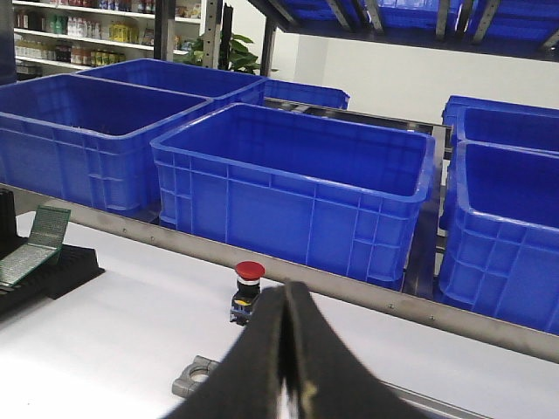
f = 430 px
Checking point (436, 322) against point (430, 154), the one with less depth is point (436, 322).
Checking point (536, 50) against point (32, 298), the one with less depth is point (32, 298).
Checking point (186, 296) against point (91, 75), the one with less depth is point (186, 296).
In the real scene, point (436, 322) and point (186, 296) are separated by 13.9 inches, point to point.
Taking depth into account, point (536, 50) and point (40, 190) are 86.7 inches apart.
Point (40, 190) lies at roughly 32.0 inches from the camera.
